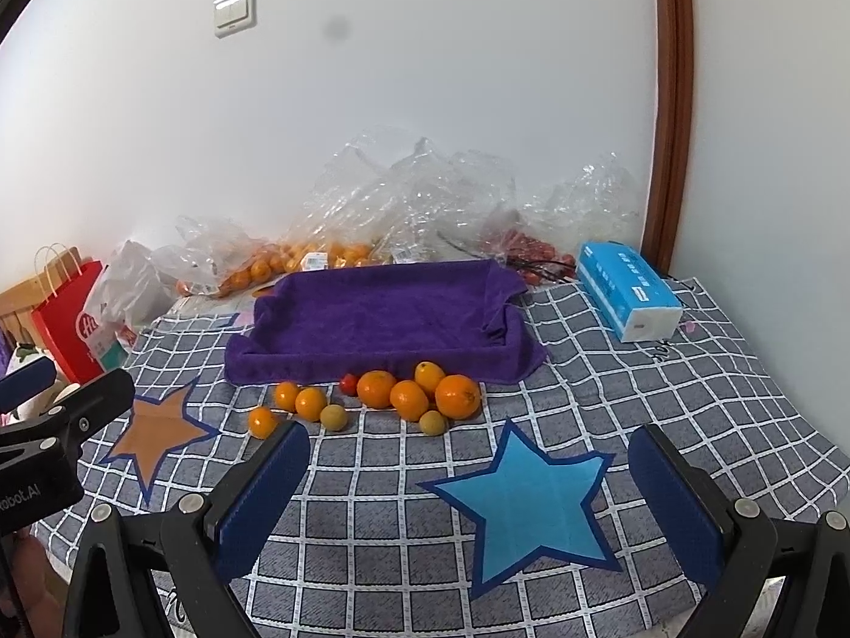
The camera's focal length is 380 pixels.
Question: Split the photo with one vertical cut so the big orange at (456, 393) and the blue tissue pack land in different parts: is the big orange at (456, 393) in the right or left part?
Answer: left

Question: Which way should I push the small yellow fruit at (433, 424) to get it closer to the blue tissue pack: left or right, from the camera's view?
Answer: right

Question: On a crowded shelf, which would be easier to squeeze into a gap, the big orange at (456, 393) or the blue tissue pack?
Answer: the big orange

